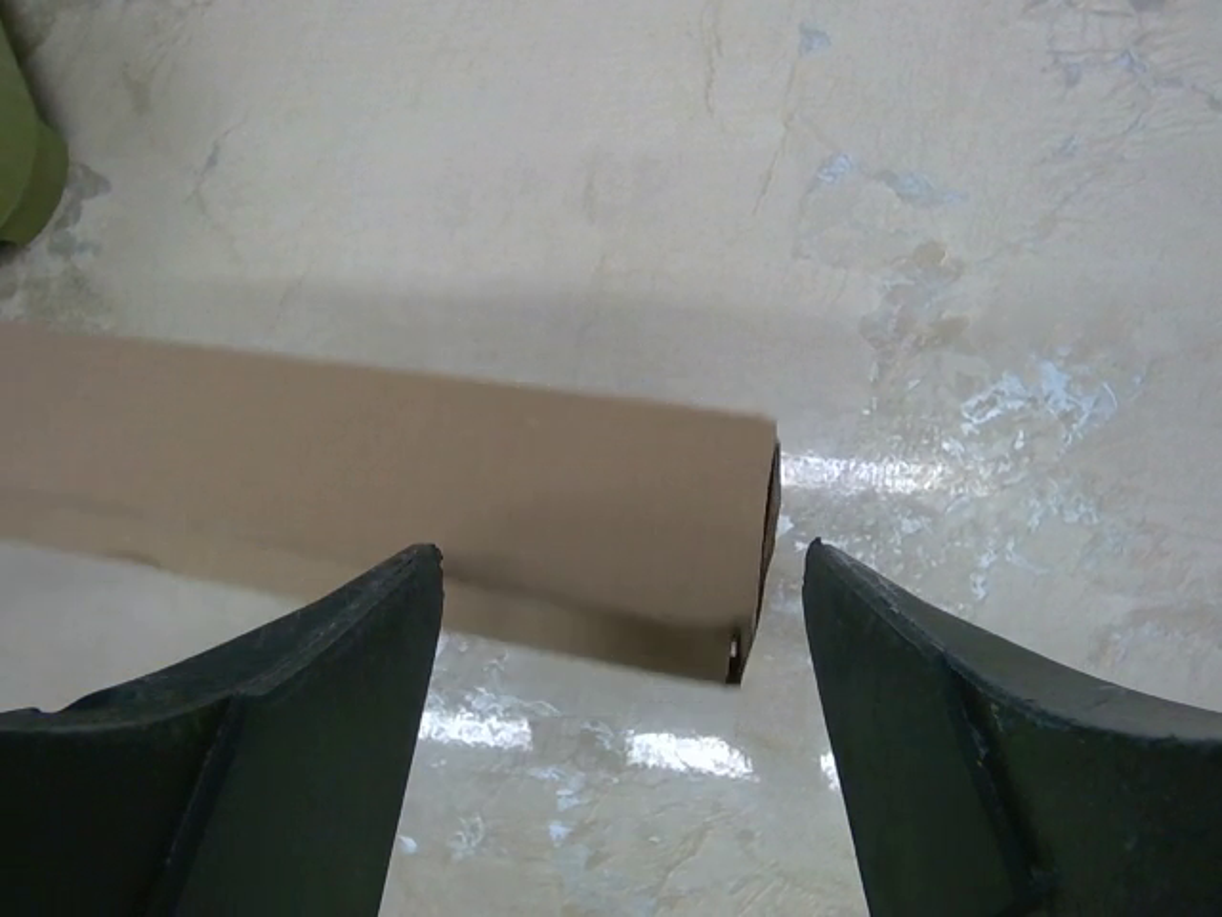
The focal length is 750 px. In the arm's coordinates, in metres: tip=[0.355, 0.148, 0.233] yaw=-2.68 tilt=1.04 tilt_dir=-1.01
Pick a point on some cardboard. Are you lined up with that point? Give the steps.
Cardboard: pixel (604, 526)
Where the gripper would land, going straight down: (634, 563)
Error right in the image ≈ -0.007 m
Error up in the image ≈ 0.008 m
Image right, in the arm's axes = (cos(yaw), sin(yaw)) = (cos(-2.68), sin(-2.68)) = (-0.895, -0.445)
Image up, in the arm's axes = (-sin(yaw), cos(yaw)) = (0.445, -0.895)
Move = error right × image right + error up × image up = -0.007 × (-0.895, -0.445) + 0.008 × (0.445, -0.895) = (0.010, -0.004) m
New position = tip + move = (0.355, 0.148) + (0.010, -0.004) = (0.365, 0.144) m
Length of the move = √(0.010² + (-0.004)²) = 0.011 m
Lined up (within 0.02 m)? 0.011 < 0.02, so yes
